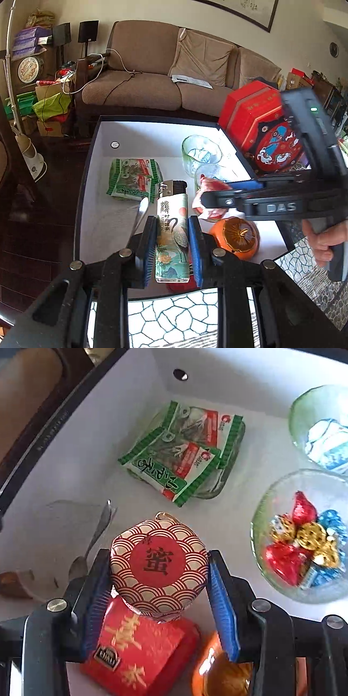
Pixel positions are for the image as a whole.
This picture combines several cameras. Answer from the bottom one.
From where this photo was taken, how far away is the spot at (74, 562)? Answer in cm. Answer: Roughly 25.4 centimetres
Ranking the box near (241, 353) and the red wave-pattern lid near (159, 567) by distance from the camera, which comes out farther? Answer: The box
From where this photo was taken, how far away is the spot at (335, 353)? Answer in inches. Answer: Roughly 6.1 inches
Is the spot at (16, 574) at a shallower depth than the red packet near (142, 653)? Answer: No
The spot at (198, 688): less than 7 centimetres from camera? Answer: No
